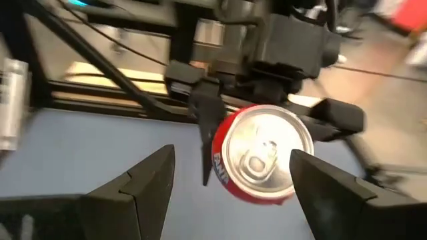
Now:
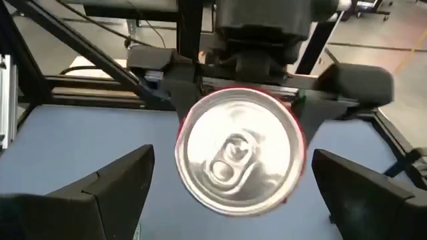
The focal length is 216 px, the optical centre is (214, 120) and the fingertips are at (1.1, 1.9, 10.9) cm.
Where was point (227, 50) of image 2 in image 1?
[249, 77]
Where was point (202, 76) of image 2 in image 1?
[222, 93]
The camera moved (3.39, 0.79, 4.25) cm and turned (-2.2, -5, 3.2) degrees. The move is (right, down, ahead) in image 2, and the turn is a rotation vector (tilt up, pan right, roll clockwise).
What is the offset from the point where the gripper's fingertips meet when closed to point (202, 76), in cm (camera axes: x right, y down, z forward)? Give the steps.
Same point in image 1: (222, 93)
Lens distortion: small
Without the rotation = (222, 93) rotated by (2.2, 5, -3.2) degrees = (239, 83)
Disparity in x = 239 - 202 = 37 px
Pixels from centre = 239 - 214 = 25 px
Depth = (focal length · move right - pixels from centre · move ahead) / disparity = (216 · 3.39 - 25 · 4.25) / 37 = (732.24 - 106.25) / 37 = 625.99 / 37 = 16.9 cm
Right of the camera = (x - centre x) · depth / focal length = (202 - 214) · 16.9 / 216 = -0.9 cm
Down from the camera = (y - centre y) · depth / focal length = (76 - 120) · 16.9 / 216 = -3.4 cm
Offset = (right, down, depth) - fingertips = (-0.9, -3.4, 16.9) - (1.1, 1.9, 10.9) = (-2.0, -5.3, 6.0) cm
Is that point where the fingertips would close? no
